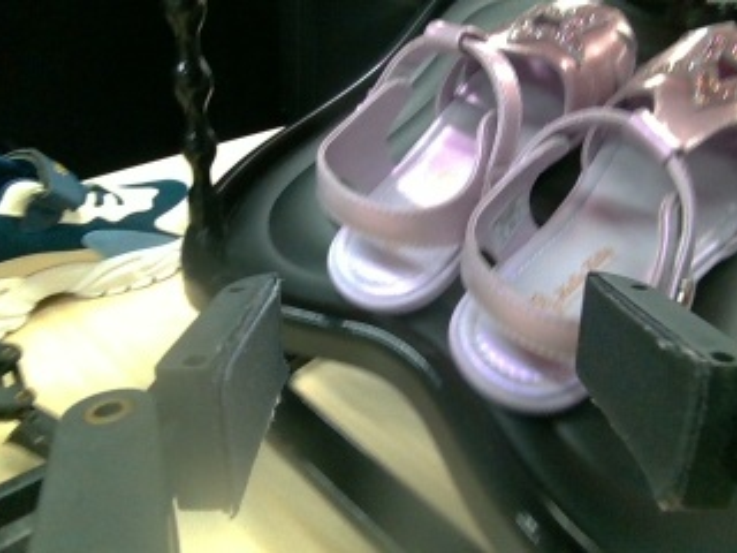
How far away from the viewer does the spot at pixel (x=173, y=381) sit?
6.9 cm
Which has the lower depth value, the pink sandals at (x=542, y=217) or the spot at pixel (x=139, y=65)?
the pink sandals at (x=542, y=217)
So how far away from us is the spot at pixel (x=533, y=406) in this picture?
14.5 cm
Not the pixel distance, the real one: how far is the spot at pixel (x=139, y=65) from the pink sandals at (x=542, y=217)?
131.6 cm
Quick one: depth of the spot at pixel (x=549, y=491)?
13.8 cm
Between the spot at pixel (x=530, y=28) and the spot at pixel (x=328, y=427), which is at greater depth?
the spot at pixel (x=328, y=427)
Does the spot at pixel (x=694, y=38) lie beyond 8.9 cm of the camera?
yes
